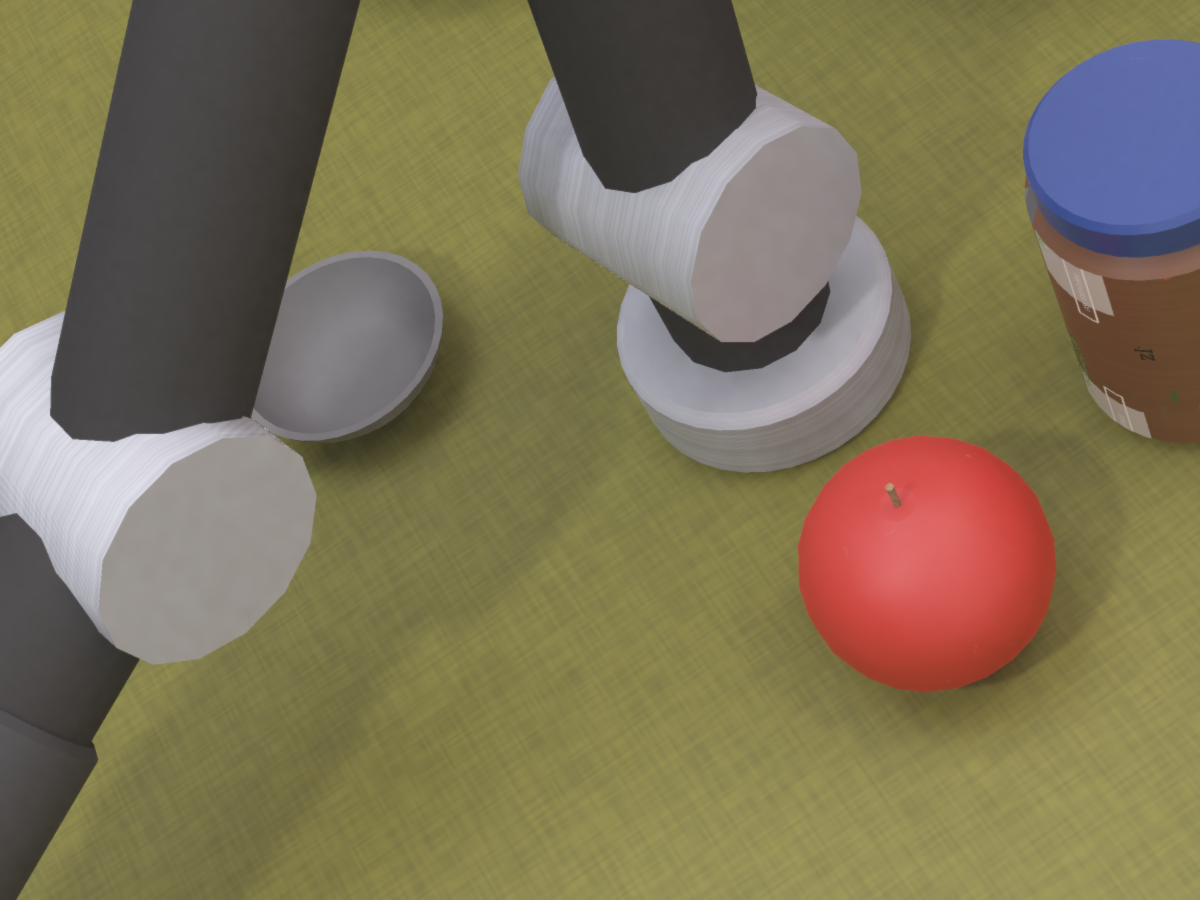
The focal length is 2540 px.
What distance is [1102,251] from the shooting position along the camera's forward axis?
28.64 inches

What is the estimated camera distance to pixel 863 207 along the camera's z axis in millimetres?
899

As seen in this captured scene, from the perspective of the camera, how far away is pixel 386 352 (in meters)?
0.933

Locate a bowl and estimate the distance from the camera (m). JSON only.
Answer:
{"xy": [349, 347], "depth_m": 0.941}

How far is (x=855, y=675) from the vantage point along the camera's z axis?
31.59 inches

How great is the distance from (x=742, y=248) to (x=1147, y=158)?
4.81 inches

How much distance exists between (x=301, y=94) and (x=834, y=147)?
19.2cm

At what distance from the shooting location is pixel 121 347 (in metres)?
0.679

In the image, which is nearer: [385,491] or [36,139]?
[385,491]

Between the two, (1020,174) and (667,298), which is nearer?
(667,298)

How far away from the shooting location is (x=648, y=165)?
2.471 ft

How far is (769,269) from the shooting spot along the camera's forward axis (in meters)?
0.780

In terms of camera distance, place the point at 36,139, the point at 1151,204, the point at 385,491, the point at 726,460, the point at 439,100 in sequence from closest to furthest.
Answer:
the point at 1151,204, the point at 726,460, the point at 385,491, the point at 439,100, the point at 36,139

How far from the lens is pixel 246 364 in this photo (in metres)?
0.694

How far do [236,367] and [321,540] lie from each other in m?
0.219

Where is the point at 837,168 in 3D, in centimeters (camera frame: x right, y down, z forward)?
(7.3, -8.6, 77.9)

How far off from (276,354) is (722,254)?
0.239 m

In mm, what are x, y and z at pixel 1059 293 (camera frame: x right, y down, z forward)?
(139, -47, 770)
